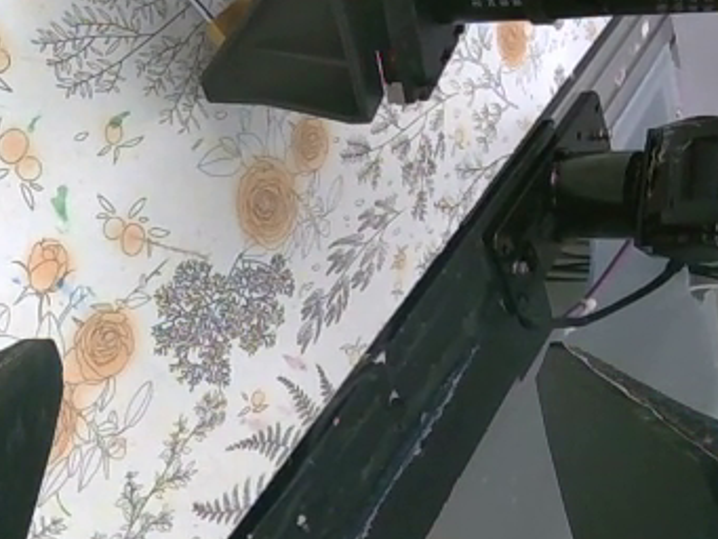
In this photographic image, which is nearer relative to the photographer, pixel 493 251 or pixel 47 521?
pixel 47 521

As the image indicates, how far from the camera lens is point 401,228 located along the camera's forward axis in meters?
0.466

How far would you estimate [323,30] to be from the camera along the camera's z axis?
293 mm

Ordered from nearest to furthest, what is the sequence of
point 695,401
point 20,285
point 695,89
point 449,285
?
point 20,285 → point 449,285 → point 695,89 → point 695,401

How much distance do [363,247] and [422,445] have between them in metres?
0.131

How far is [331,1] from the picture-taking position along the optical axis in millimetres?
271

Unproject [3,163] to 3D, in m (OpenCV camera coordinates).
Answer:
(-0.123, -0.037, 0.277)

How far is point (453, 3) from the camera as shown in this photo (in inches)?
10.70

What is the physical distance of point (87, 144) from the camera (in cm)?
30.3

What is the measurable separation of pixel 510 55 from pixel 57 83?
1.142 ft

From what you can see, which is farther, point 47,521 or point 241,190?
point 241,190

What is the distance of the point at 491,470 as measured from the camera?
562 mm

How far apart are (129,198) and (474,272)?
0.272m

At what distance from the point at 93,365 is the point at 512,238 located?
32.8 cm

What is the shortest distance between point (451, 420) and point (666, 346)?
1.325ft

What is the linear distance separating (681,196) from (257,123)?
0.285 metres

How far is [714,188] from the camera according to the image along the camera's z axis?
0.508 m

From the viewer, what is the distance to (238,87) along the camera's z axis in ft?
1.065

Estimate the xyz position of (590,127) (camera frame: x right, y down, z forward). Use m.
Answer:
(0.179, -0.110, 0.651)

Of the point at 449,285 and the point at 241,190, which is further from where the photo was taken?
the point at 449,285

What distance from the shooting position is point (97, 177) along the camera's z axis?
0.307 meters

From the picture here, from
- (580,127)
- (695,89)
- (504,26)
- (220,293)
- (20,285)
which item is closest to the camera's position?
(20,285)

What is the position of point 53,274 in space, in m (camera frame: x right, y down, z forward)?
(-0.111, 0.002, 0.295)
